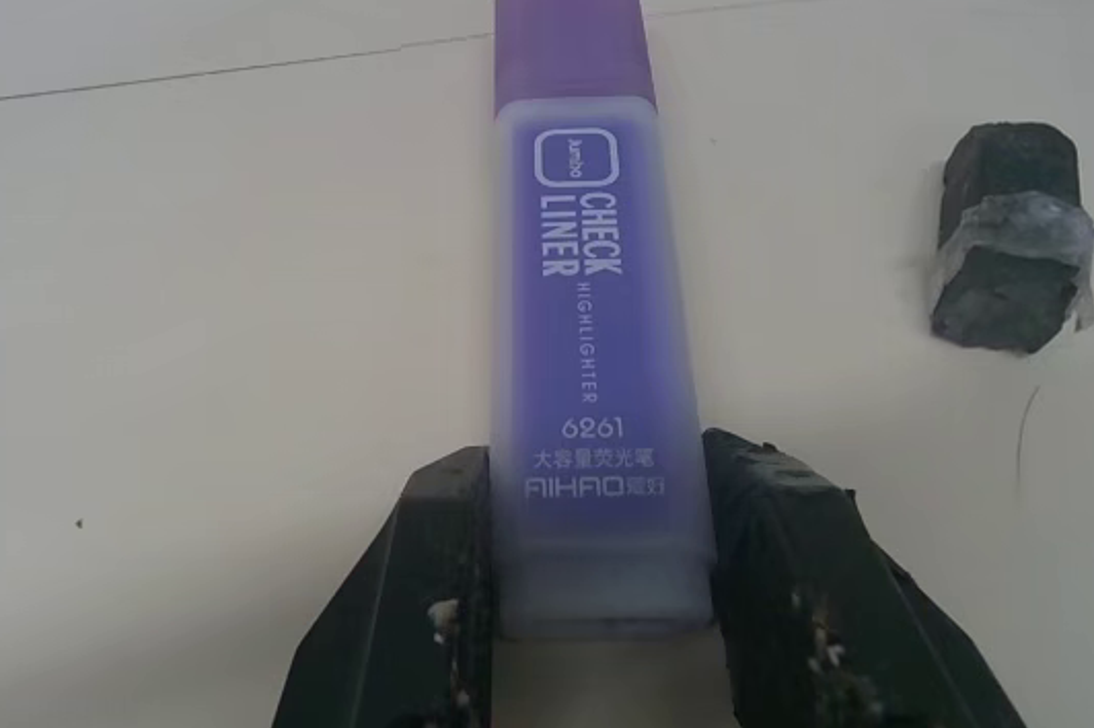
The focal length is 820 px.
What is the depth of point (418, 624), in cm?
6.7
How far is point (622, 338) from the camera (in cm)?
10.1
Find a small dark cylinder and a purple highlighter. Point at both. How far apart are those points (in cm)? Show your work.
Small dark cylinder: pixel (1006, 262), depth ≈ 10.9 cm
Purple highlighter: pixel (589, 338), depth ≈ 10.1 cm
Gap in the image plane ≈ 5.8 cm
Depth gap = 10.9 − 10.1 = 0.8 cm
Total distance = √(gap in the image plane² + depth gap²) = √(5.8² + 0.8²) = 5.9 cm
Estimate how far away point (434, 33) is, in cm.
15.3
